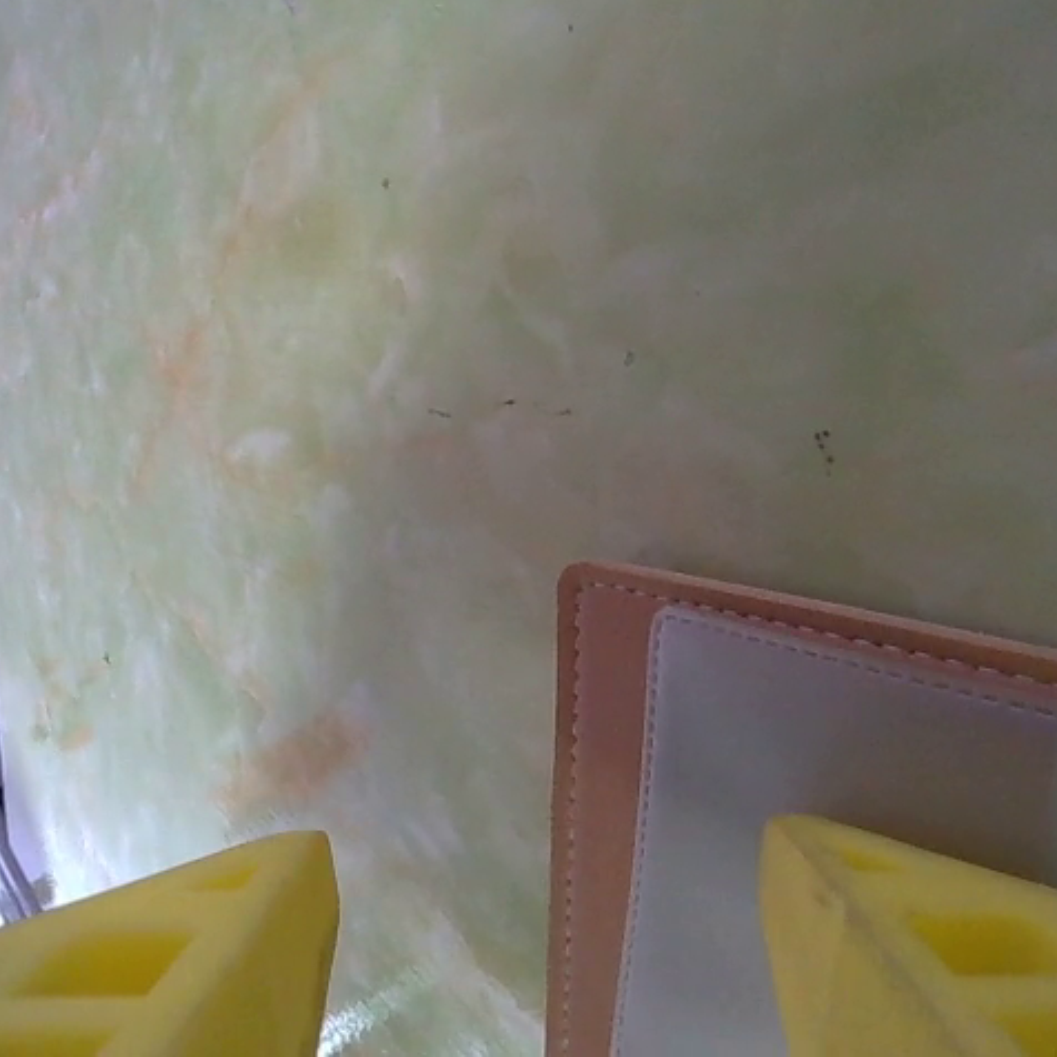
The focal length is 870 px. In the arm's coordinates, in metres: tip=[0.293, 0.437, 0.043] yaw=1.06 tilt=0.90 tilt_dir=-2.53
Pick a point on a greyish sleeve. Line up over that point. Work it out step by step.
Greyish sleeve: at (856, 745)
Spot straight below the gripper: (685, 803)
Offset right in the picture ≈ 0.023 m
Offset up in the picture ≈ 0.013 m
Picture right, in the arm's axes = (cos(yaw), sin(yaw)) = (cos(1.06), sin(1.06)) = (0.489, 0.872)
Picture up, in the arm's axes = (-sin(yaw), cos(yaw)) = (-0.872, 0.489)
Move = offset right × picture right + offset up × picture up = 0.023 × (0.489, 0.872) + 0.013 × (-0.872, 0.489) = (0.000, 0.026) m
New position = tip + move = (0.293, 0.437) + (0.000, 0.026) = (0.293, 0.463) m
Distance to move = √(0.000² + 0.026²) = 0.026 m
Lined up already (within 0.02 m)? 0.026 ≥ 0.02, so no
